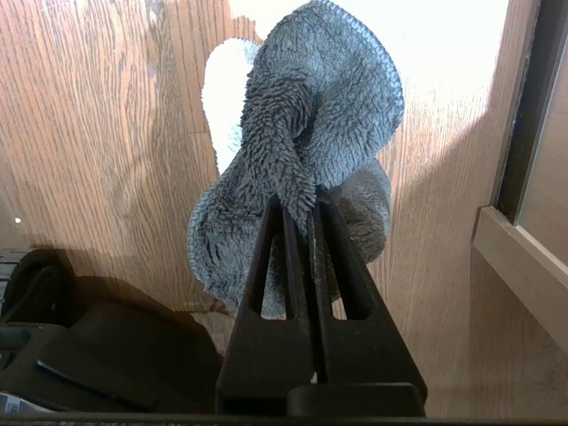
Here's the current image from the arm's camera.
closer to camera (pixel x=432, y=381 vs pixel x=122, y=168): pixel x=122, y=168
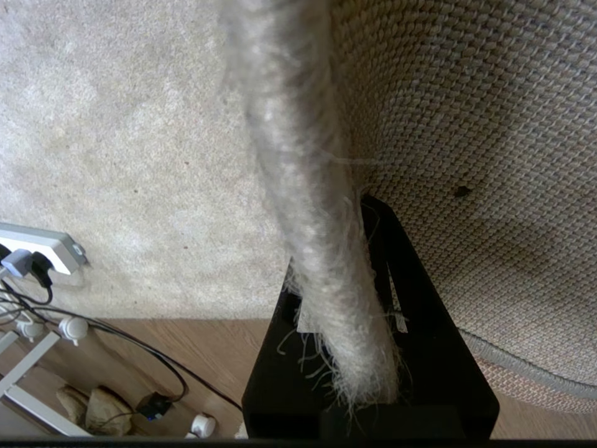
closer to camera (the white power strip at pixel x=33, y=245 vs pixel x=540, y=181): pixel x=540, y=181
